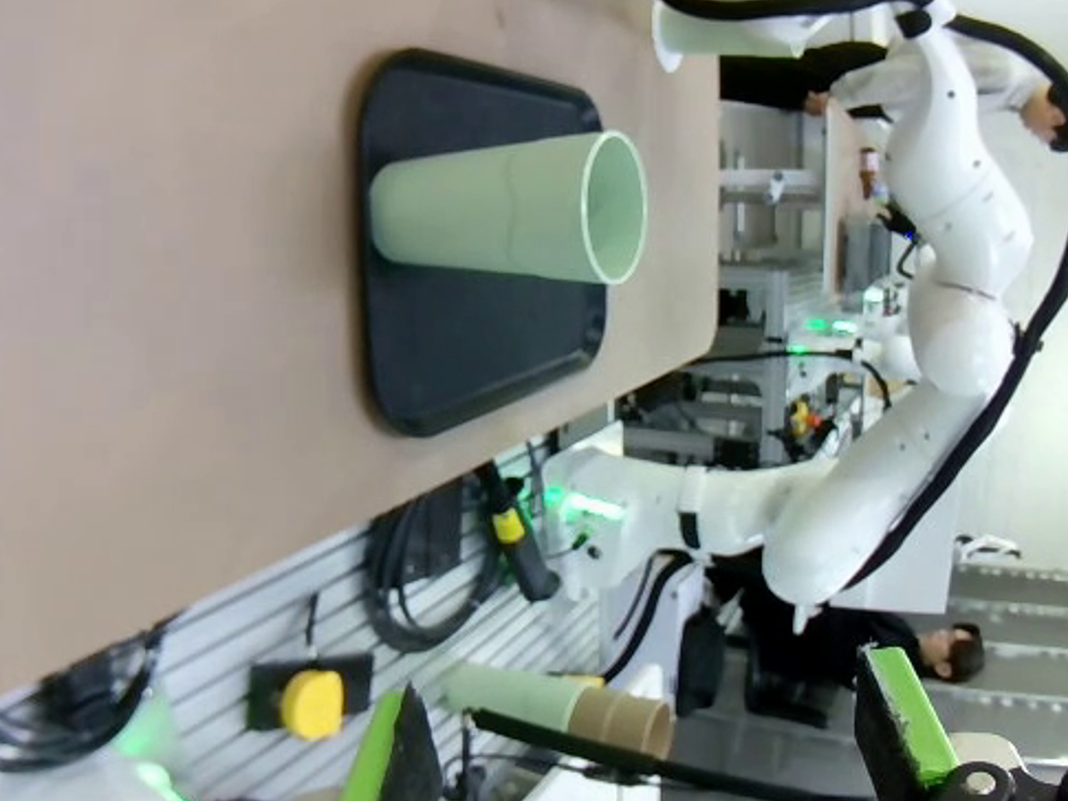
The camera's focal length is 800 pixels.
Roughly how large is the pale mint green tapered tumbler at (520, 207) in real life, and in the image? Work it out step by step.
Physical size ≈ 17.1 cm
Edge pixels: (371, 207), (646, 207)
Size in the image = 646 - 371 = 275 px
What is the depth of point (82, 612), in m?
0.32
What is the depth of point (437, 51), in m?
0.51
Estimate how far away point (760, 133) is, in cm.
406.6
